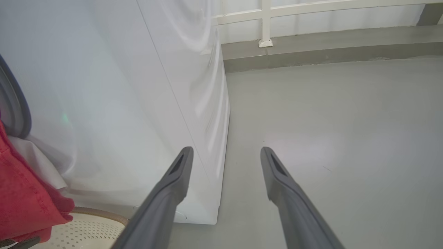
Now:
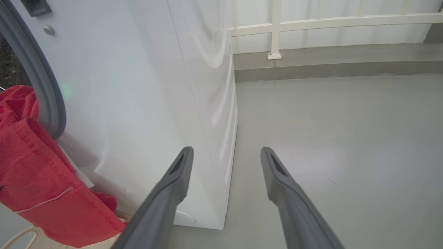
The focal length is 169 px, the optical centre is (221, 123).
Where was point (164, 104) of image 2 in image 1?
[124, 91]
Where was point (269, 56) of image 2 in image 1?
[260, 44]
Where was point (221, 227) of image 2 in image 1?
[214, 222]
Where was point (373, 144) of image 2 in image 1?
[368, 130]
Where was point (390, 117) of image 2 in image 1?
[385, 102]
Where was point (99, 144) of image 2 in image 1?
[69, 143]
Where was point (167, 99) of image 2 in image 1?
[126, 84]
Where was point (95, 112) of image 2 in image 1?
[55, 107]
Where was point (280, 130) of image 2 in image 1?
[273, 119]
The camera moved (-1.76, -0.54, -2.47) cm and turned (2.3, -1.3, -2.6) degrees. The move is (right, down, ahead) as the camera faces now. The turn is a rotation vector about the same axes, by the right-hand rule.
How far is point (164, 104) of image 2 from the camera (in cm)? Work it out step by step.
Match in image 1: (124, 91)
Lens distortion: small
With the camera's turn undone = (124, 91) rotated by (-2.3, 1.3, 2.6) degrees = (131, 94)
Parallax in x = 131 - 164 = -33 px
Pixels from centre = 131 - 221 = -90 px
Depth = (focal length * move right - pixels from centre * move ahead) / parallax = (169 * (-1.76) - (-90) * (-2.47)) / (-33) = (-297.44 - 222.3) / (-33) = -519.74 / (-33) = 15.7 cm
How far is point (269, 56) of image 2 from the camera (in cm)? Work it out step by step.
Match in image 1: (260, 44)
Lens distortion: small
With the camera's turn undone = (260, 44) rotated by (-2.3, 1.3, 2.6) degrees = (267, 54)
Parallax in x = 267 - 269 = -2 px, too small to triangulate
Depth ~ 93.8 cm
